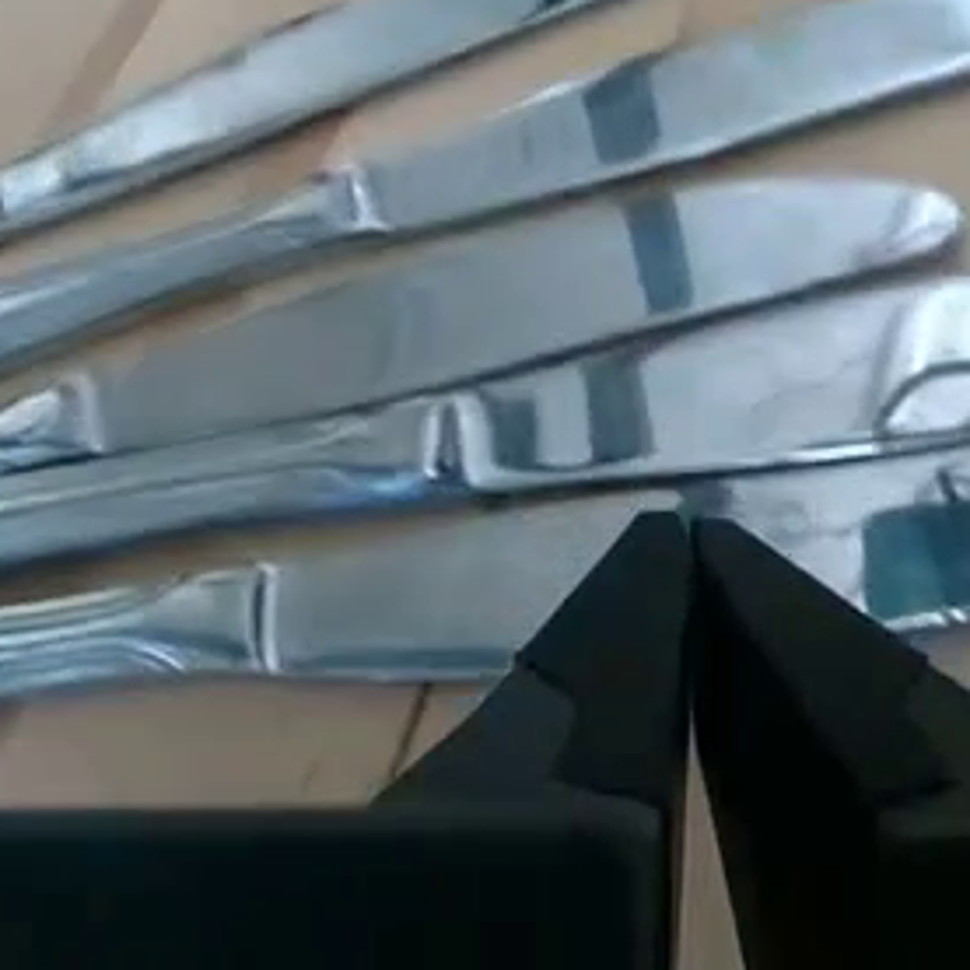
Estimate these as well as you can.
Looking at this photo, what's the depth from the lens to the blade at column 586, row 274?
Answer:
Around 14 cm
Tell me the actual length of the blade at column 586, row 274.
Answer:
Around 11 cm
